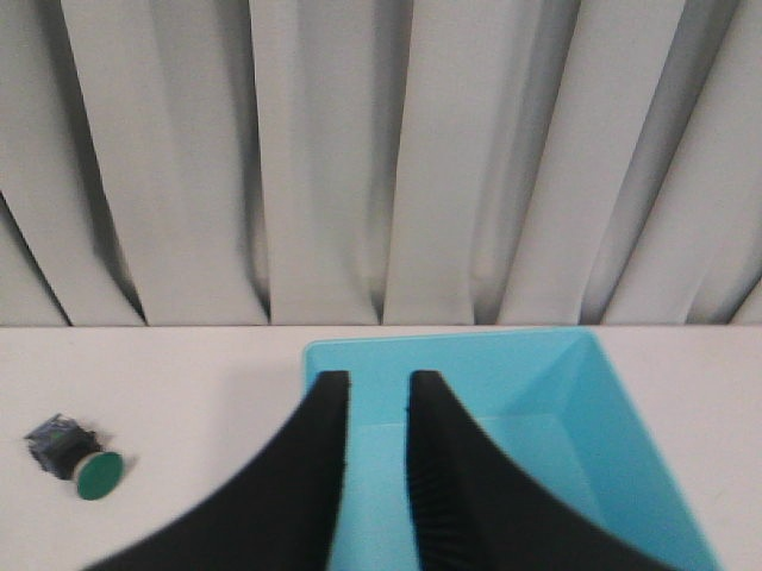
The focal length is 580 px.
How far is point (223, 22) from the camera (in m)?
0.416
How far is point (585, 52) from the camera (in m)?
0.431
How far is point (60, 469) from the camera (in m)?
0.462
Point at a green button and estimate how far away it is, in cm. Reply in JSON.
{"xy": [99, 476], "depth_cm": 45.8}
